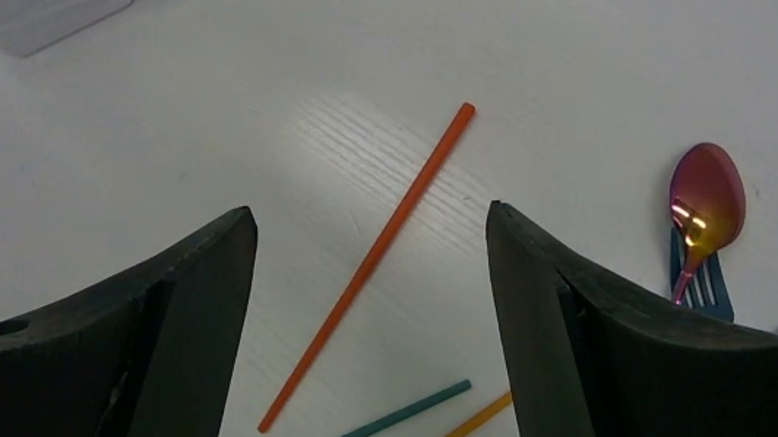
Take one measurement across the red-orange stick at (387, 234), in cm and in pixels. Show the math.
Actual size: about 18.7 cm
Edge pixels: (261, 431), (471, 105)
Size in pixels = sqrt((471 - 261)^2 + (431 - 105)^2) = 388 px
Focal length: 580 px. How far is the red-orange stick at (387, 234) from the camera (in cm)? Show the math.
Distance from the camera = focal length * actual size / size in pixels = 580 * 18.7 / 388 = 28.0 cm
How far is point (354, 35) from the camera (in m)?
0.325
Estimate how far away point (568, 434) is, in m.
0.082
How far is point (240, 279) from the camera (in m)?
0.133
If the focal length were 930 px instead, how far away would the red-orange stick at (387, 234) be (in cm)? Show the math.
Distance from the camera = focal length * actual size / size in pixels = 930 * 18.7 / 388 = 44.8 cm
